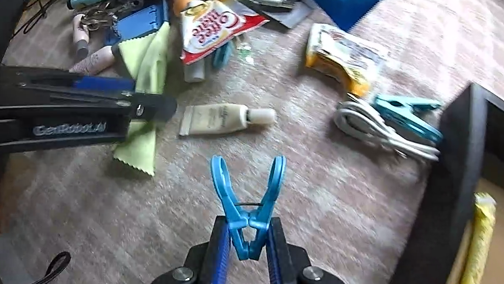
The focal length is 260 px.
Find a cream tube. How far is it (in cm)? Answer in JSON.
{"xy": [224, 119], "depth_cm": 17.9}
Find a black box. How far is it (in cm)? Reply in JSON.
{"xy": [471, 145], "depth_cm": 10.2}
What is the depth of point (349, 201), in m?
0.155
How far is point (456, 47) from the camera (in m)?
0.163
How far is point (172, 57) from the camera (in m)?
0.208
